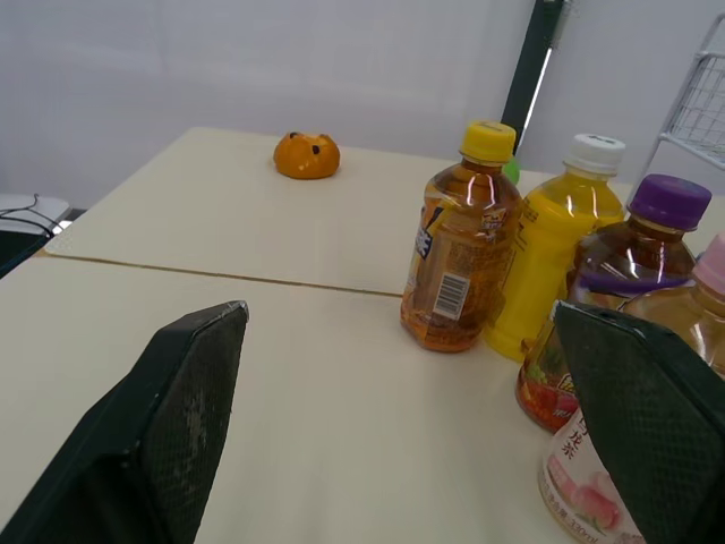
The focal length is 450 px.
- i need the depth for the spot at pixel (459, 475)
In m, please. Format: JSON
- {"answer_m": 0.23}
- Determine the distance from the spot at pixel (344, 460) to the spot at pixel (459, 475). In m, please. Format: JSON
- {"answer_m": 0.06}
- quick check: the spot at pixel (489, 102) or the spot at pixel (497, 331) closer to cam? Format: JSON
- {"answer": "spot at pixel (497, 331)"}
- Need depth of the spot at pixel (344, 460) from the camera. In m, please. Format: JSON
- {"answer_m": 0.23}
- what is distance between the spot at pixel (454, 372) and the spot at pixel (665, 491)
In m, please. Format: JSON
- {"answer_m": 0.24}
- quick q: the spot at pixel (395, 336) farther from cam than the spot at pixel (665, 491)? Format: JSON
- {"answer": true}
